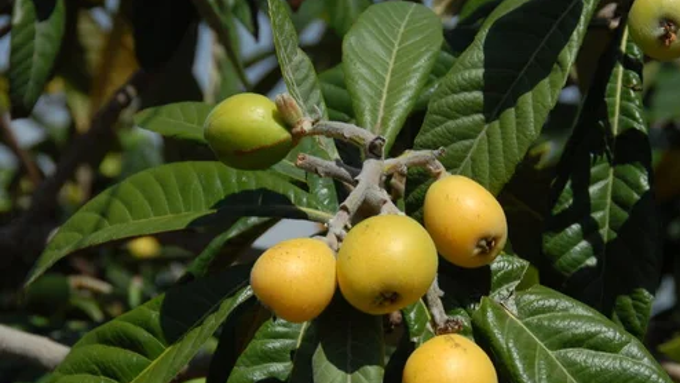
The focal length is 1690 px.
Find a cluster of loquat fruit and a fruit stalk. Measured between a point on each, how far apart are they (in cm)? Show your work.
Cluster of loquat fruit: at (377, 265), depth ≈ 61.1 cm
Fruit stalk: at (343, 135), depth ≈ 69.4 cm
Offset in the image plane ≈ 5.6 cm
Depth offset = 69.4 - 61.1 = 8.3 cm
Straight-line distance = sqrt(offset in the image plane^2 + depth offset^2) = sqrt(5.6^2 + 8.3^2) = 10.0 cm
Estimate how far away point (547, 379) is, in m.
0.690
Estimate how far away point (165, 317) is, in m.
0.741
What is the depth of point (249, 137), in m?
0.668
